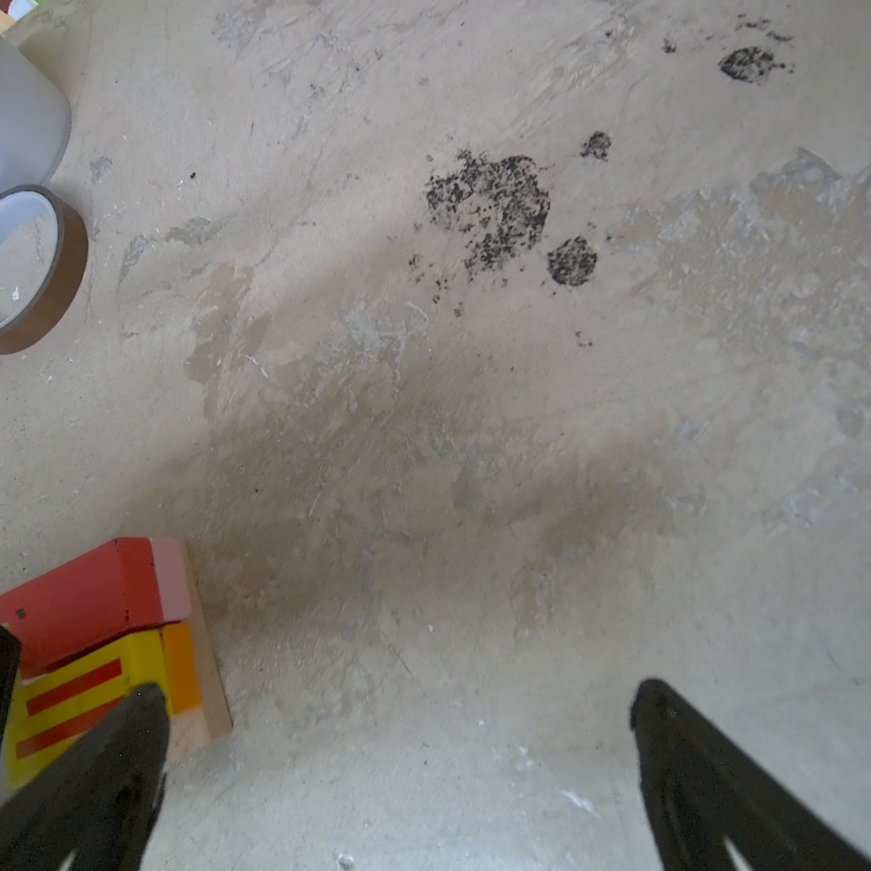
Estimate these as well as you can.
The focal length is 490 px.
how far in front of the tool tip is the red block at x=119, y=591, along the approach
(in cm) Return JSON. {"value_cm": 6.4}
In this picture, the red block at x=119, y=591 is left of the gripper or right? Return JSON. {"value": "left"}
